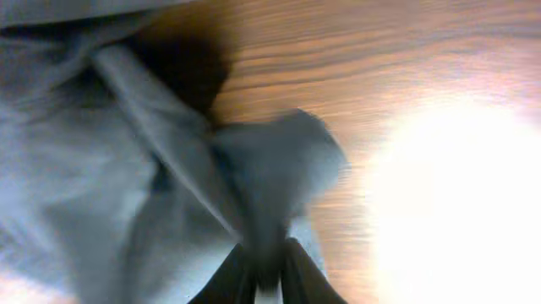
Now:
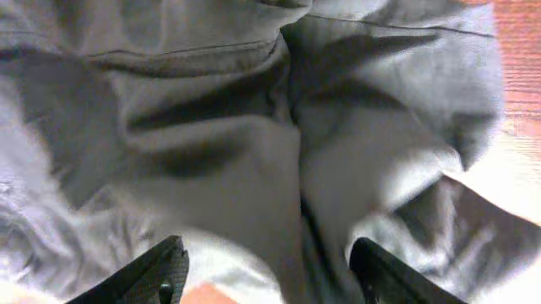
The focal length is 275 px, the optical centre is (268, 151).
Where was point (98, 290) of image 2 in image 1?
on the gripper
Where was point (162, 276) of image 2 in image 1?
on the gripper
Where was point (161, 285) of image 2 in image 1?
on the gripper
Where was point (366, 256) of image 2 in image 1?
on the gripper
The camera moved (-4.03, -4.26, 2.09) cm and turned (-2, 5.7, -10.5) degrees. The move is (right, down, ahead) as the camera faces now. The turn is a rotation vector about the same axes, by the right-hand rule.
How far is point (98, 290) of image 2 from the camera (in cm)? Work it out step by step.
Match in image 1: it moves with the camera, so can't triangulate
Depth ≈ 5.8 cm
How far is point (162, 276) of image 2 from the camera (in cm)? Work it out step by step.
Match in image 1: it moves with the camera, so can't triangulate
Depth ≈ 7.7 cm
